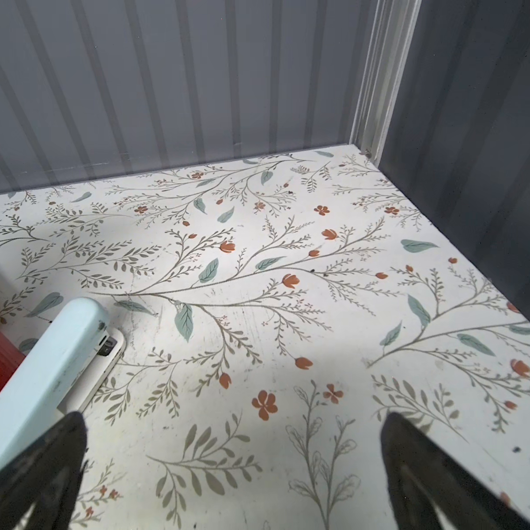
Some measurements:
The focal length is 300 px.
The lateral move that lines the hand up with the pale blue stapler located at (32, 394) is 112 millimetres to the left.
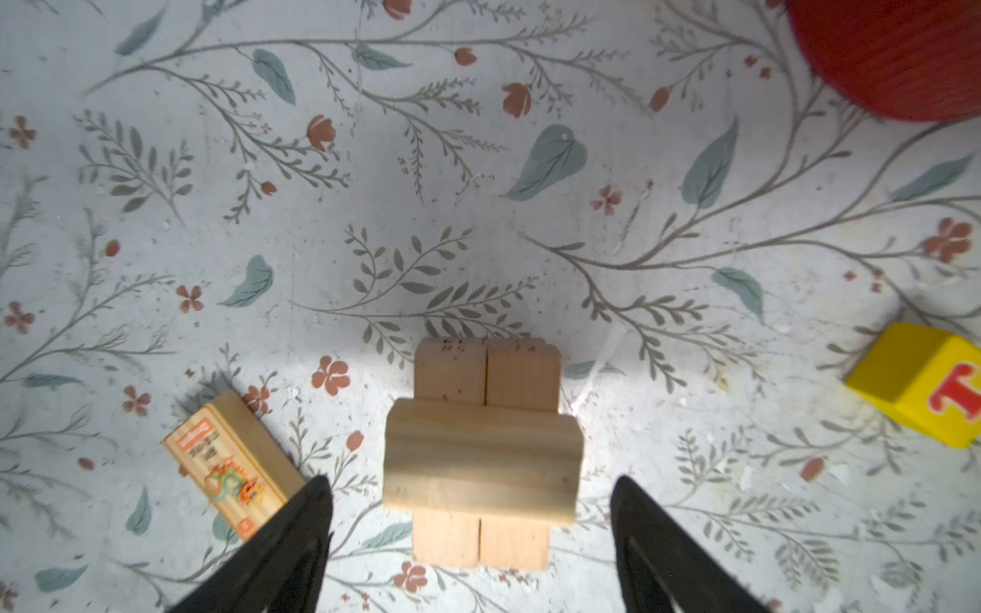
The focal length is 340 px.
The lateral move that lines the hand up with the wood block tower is 3 millimetres to the right.
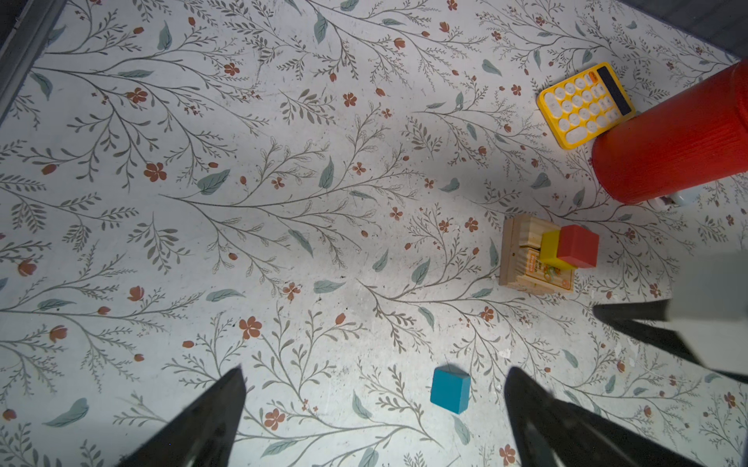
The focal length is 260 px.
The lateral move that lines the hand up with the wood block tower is 159 millimetres to the right.
